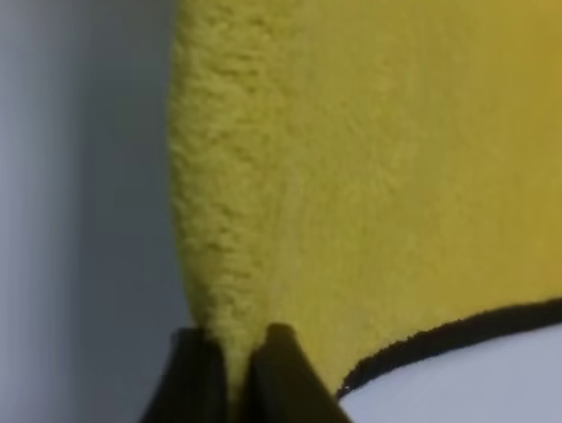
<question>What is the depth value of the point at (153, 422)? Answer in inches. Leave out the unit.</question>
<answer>3.6</answer>
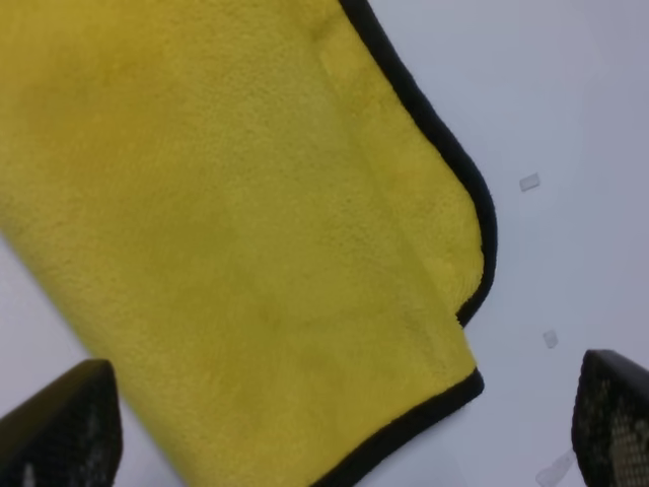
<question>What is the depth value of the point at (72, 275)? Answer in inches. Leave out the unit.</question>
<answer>7.9</answer>
